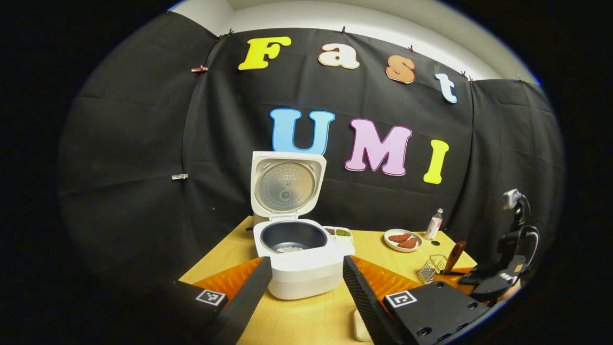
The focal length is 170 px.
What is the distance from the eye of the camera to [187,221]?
819 mm

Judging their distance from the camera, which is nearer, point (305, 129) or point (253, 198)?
point (253, 198)

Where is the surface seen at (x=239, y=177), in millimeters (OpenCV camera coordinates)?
(-359, 27, 861)

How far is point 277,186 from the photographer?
52.6 cm

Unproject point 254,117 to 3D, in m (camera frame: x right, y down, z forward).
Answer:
(-0.266, -0.318, 0.804)

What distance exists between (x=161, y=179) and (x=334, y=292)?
3.016 feet

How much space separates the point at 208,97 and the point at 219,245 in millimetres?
874

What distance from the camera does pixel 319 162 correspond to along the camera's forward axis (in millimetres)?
526

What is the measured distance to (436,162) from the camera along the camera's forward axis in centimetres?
79.5

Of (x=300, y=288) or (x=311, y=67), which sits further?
(x=311, y=67)

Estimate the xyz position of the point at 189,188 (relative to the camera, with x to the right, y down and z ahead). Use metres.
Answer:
(-0.676, 0.093, 0.817)

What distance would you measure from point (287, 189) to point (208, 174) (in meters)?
0.575

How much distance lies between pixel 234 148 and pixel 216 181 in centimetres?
23.6

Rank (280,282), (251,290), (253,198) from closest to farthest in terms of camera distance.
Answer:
(251,290)
(280,282)
(253,198)

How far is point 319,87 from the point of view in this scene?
0.779m

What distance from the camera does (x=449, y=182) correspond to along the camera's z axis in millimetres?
817

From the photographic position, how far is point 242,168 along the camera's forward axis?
0.849 meters

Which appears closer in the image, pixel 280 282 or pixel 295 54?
pixel 280 282

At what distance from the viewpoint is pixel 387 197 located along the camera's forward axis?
2.777ft

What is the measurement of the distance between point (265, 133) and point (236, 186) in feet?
1.162

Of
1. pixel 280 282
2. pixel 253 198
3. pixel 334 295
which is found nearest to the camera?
pixel 280 282

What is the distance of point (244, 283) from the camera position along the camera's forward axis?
3.46 inches

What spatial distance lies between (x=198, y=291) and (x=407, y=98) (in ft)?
3.538
